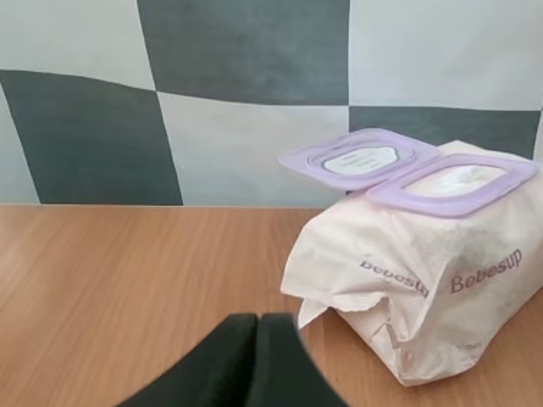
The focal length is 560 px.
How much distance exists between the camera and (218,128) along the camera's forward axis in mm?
451

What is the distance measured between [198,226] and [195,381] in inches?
13.59

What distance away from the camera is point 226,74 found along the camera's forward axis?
0.432 m

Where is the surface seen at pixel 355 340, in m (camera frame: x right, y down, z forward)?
(0.049, 0.080, 0.322)

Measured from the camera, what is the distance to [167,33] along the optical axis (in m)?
0.426

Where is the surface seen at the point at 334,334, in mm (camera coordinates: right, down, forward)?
(38, 78, 327)

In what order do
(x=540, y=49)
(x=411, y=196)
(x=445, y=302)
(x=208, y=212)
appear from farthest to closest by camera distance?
(x=208, y=212)
(x=540, y=49)
(x=411, y=196)
(x=445, y=302)

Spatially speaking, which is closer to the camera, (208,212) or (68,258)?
(68,258)

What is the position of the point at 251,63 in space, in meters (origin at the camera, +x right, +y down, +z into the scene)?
(-0.014, -0.103, 0.426)

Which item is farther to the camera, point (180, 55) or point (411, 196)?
point (180, 55)

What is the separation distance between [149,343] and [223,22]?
0.760 ft

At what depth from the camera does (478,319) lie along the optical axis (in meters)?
0.277

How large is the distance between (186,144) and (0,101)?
15.6 centimetres

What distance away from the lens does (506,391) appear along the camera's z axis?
27.9cm

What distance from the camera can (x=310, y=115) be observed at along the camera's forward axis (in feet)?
1.425

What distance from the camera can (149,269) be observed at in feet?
1.283

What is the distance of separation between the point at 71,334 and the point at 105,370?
0.040 m

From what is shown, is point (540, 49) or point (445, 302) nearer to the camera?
point (445, 302)

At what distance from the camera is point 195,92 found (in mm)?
442

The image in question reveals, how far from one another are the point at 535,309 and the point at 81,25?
378mm

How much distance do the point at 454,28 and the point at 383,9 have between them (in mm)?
53

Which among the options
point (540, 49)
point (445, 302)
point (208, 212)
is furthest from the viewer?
point (208, 212)

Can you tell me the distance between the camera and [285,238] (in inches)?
16.49
